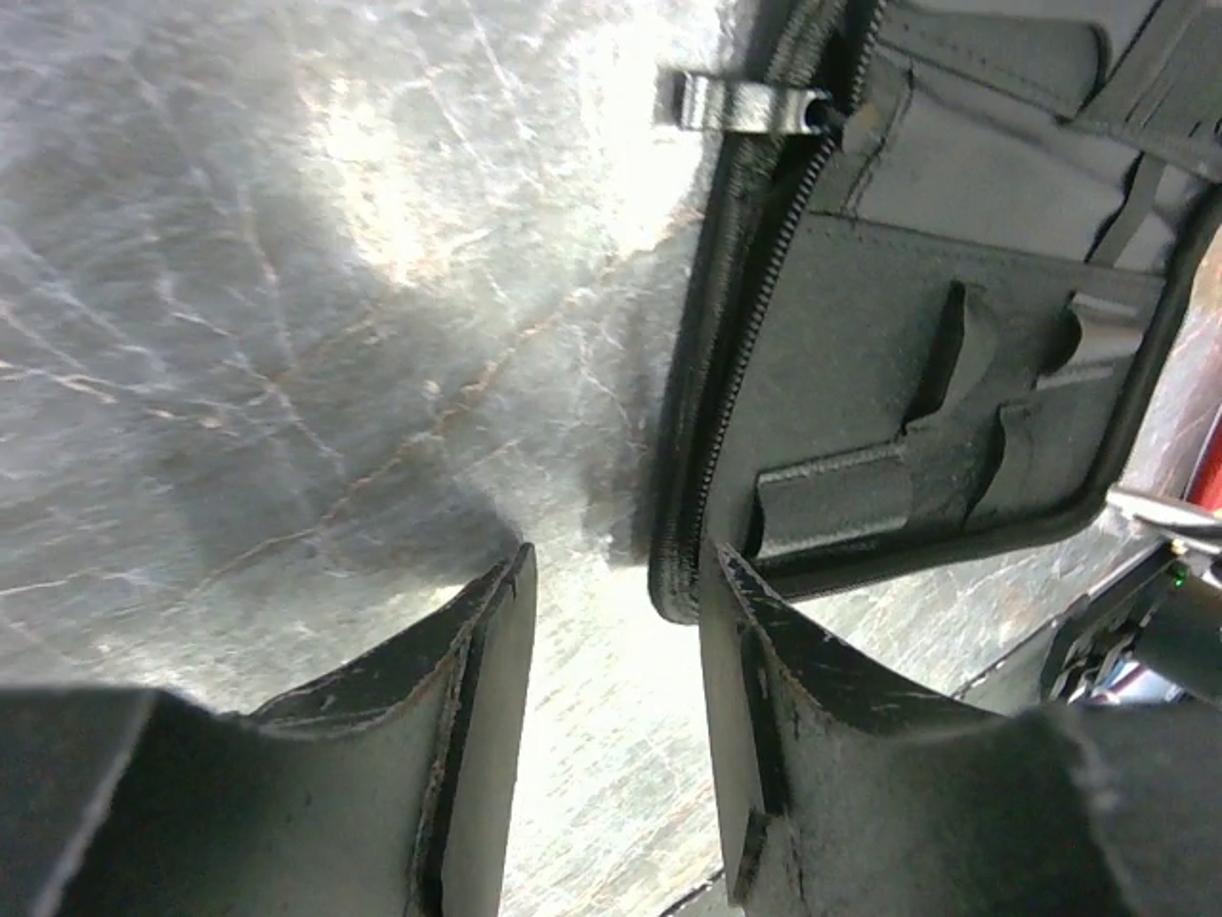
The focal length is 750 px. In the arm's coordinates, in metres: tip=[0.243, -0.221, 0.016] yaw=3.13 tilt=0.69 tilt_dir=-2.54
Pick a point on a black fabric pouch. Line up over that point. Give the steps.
Black fabric pouch: at (944, 277)
Going straight down, the gripper lands at: (583, 528)
Error right in the picture ≈ 0.097 m
Error up in the picture ≈ 0.040 m
Picture right, in the arm's axes = (cos(yaw), sin(yaw)) = (cos(3.13), sin(3.13)) = (-1.000, 0.012)
Picture up, in the arm's axes = (-sin(yaw), cos(yaw)) = (-0.012, -1.000)
Move = error right * picture right + error up * picture up = 0.097 * (-1.000, 0.012) + 0.040 * (-0.012, -1.000) = (-0.097, -0.039) m
Goal = tip + move = (0.243, -0.221) + (-0.097, -0.039) = (0.146, -0.260) m
Length of the move = sqrt((-0.097)^2 + (-0.039)^2) = 0.105 m
Already lined up (within 0.02 m)? 0.105 >= 0.02, so no
